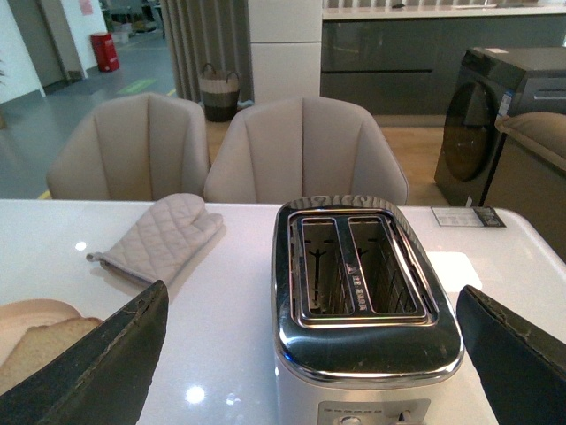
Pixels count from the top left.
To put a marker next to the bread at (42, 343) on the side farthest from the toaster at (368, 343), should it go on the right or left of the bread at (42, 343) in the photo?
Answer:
left
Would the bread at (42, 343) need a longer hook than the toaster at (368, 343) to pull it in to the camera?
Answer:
yes
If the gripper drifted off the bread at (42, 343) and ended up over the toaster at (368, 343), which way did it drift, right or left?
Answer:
right
